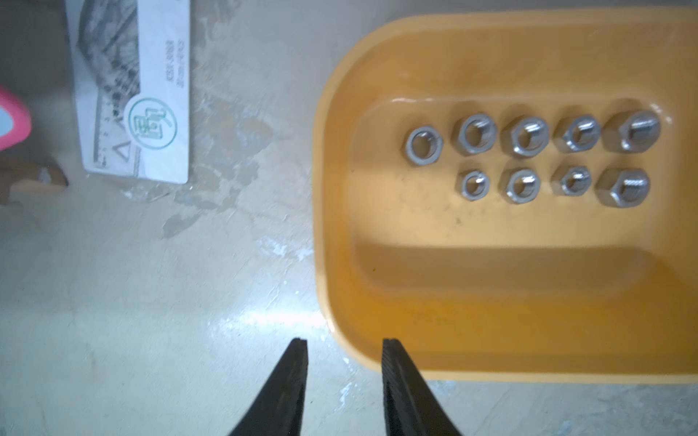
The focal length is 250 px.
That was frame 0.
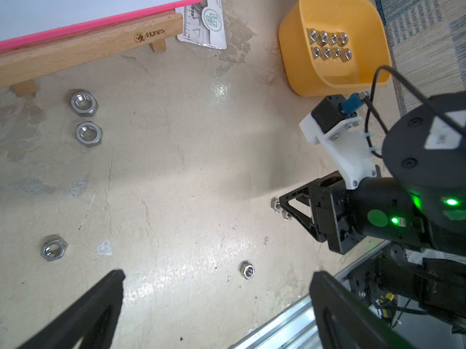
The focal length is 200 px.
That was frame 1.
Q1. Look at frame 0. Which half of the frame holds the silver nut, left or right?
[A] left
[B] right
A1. B

